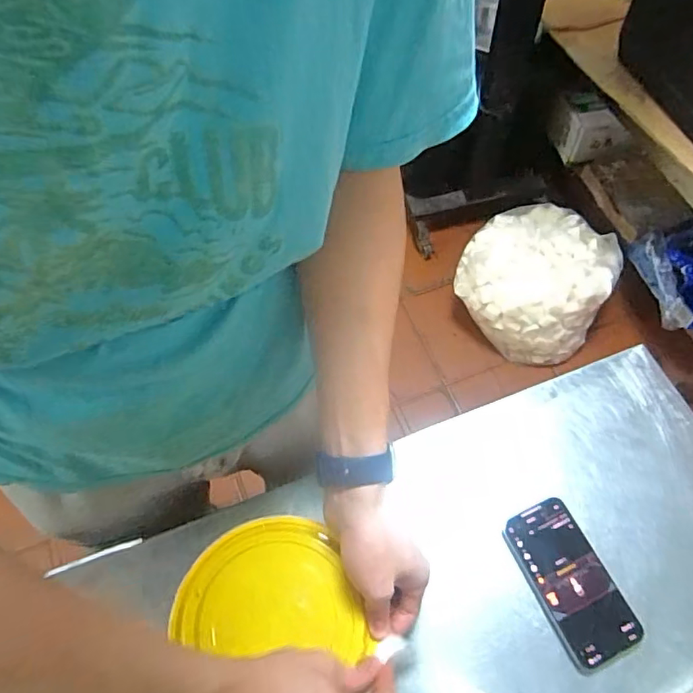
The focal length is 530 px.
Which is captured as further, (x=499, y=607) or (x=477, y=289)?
(x=477, y=289)

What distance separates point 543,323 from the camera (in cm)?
136.5

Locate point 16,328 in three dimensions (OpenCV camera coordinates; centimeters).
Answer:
(-16.2, -0.7, 27.6)

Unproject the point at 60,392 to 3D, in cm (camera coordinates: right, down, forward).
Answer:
(-17.7, 3.0, 34.4)

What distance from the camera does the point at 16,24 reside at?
0.178 meters

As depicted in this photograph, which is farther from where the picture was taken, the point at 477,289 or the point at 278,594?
the point at 477,289

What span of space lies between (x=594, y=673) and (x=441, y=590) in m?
0.150

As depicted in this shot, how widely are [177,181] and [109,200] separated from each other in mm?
32

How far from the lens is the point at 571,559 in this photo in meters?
0.482

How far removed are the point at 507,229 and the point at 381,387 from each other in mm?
1173

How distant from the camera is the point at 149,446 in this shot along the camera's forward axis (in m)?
0.406

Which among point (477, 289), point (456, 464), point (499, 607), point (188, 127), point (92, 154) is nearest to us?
point (92, 154)

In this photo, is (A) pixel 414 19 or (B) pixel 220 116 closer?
(B) pixel 220 116

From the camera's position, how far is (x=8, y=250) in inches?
9.02

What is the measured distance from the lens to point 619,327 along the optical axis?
1.464 meters

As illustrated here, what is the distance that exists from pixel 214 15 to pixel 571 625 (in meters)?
0.511

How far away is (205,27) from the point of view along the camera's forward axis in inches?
8.38

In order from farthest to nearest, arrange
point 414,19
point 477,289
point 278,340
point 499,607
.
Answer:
point 477,289
point 499,607
point 278,340
point 414,19

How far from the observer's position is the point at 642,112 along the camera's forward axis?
1.225 m

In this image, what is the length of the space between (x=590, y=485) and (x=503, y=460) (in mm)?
90

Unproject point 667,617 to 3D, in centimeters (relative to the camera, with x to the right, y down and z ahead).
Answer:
(29.8, 25.2, 45.8)

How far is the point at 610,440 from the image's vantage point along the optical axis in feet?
1.811

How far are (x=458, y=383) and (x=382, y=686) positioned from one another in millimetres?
1159
